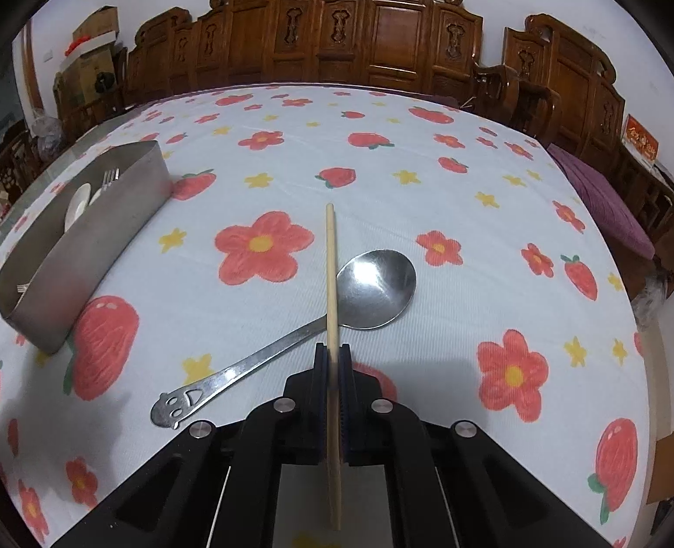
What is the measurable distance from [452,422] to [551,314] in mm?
114

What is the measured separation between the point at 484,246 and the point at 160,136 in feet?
1.592

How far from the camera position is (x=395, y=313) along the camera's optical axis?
0.444 feet

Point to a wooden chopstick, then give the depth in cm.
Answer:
(332, 271), 15.3 cm

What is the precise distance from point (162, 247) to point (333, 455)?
18.4 centimetres

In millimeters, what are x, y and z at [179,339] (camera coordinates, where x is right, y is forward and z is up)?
(-89, 130, -36)

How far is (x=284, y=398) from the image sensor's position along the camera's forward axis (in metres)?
0.080

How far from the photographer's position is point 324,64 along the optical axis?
2.982ft

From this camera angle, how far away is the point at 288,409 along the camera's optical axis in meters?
0.074

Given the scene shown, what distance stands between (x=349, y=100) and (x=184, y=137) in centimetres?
27.9

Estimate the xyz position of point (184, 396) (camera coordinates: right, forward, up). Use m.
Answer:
(-0.078, 0.110, -0.061)

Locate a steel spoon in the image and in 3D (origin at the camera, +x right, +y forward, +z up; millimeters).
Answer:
(373, 289), at (19, 140, -8)

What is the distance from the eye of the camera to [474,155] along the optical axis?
0.942 ft

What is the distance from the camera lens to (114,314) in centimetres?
13.7

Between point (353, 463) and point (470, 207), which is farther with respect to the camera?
point (470, 207)

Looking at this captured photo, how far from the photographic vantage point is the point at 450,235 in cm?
18.8

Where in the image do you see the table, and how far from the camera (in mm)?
(377,122), 328 mm

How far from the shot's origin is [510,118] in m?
0.447

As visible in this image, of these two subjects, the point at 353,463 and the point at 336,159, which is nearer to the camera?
the point at 353,463

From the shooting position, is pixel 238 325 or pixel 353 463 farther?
pixel 238 325
